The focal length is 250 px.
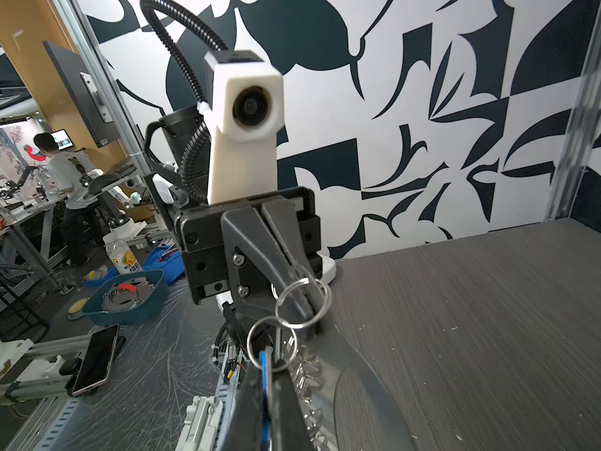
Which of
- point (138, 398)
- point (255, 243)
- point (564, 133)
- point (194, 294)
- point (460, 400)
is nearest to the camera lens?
point (255, 243)

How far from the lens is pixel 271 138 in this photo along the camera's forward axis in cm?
15.7

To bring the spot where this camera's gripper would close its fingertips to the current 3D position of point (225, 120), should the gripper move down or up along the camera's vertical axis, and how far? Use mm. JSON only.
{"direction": "up", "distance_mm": 101}

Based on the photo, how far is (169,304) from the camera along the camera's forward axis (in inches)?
27.73

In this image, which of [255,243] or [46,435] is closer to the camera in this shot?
[255,243]

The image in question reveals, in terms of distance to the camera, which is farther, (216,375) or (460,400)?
(216,375)

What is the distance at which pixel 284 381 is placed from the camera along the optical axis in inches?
3.08

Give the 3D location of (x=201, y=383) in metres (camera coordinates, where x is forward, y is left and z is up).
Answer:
(0.490, 0.205, -0.304)

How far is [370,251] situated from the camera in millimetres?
814

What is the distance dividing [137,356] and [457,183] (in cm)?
91.4

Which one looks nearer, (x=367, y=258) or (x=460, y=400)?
(x=460, y=400)

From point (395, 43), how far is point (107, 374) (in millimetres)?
931

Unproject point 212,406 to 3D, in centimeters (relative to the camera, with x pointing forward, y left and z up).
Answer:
(43.4, 16.0, -30.6)

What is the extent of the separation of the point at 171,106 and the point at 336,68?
0.399 meters

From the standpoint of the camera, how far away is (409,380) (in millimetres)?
449

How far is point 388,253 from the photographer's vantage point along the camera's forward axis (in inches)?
28.32

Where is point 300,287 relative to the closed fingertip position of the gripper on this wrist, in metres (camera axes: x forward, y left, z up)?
(0.020, -0.014, 0.026)

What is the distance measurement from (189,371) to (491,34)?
0.908 metres

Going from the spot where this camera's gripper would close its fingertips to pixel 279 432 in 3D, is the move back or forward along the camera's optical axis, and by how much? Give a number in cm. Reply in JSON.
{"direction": "back", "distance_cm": 3.4}

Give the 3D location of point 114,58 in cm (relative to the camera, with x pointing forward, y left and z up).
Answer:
(53.1, 43.1, 36.3)

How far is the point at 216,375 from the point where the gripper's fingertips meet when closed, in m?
0.498

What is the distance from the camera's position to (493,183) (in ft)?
2.392

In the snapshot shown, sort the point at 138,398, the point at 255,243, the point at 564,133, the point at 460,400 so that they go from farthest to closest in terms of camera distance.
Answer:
the point at 564,133 → the point at 138,398 → the point at 460,400 → the point at 255,243

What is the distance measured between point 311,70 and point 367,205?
356mm

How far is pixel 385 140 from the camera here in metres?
0.660

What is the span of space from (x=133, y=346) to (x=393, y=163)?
807 mm

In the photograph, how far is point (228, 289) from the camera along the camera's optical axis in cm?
18.4
